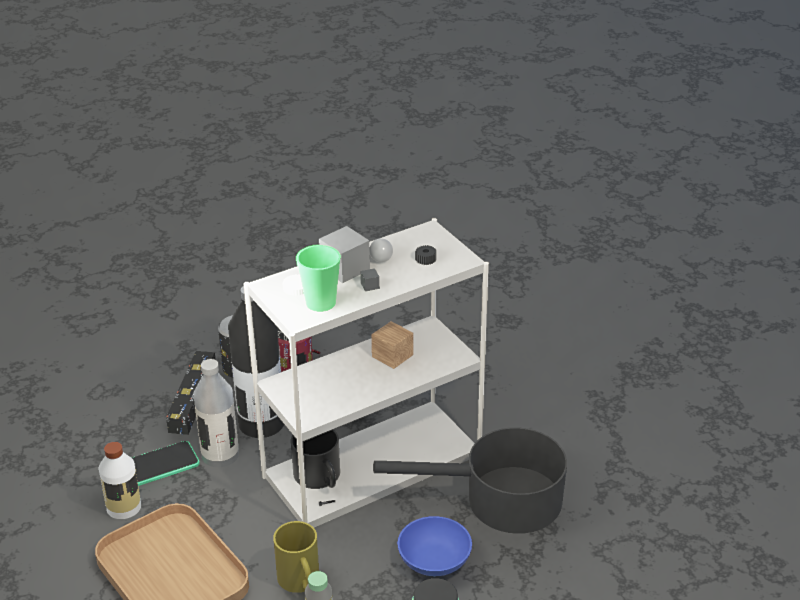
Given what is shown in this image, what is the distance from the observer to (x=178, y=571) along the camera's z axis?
7.239 feet

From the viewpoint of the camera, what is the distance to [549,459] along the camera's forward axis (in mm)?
2354

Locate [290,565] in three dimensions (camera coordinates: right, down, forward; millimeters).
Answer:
(-177, 429, 2134)

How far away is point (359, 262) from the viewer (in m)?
2.15

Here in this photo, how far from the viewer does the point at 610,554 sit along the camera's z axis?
2233 millimetres

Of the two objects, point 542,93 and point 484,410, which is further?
point 542,93

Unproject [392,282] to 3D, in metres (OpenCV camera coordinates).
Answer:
(-0.012, -0.028, 2.141)

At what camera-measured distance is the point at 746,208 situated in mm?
3116

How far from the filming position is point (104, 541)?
2.25 meters

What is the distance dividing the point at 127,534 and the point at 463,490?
0.59 m

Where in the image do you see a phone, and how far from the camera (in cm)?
[164, 462], 241.4 cm

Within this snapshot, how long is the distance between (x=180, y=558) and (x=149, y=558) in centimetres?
5.2

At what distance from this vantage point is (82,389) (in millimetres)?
2598

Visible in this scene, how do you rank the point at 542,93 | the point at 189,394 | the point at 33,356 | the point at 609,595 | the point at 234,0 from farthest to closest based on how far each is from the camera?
1. the point at 234,0
2. the point at 542,93
3. the point at 33,356
4. the point at 189,394
5. the point at 609,595

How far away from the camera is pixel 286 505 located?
2.33 meters

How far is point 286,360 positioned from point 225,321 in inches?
5.79

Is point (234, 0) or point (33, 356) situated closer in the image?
point (33, 356)

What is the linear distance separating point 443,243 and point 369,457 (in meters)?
0.44

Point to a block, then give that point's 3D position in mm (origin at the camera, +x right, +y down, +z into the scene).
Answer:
(392, 344), at (-13, 76, 2259)
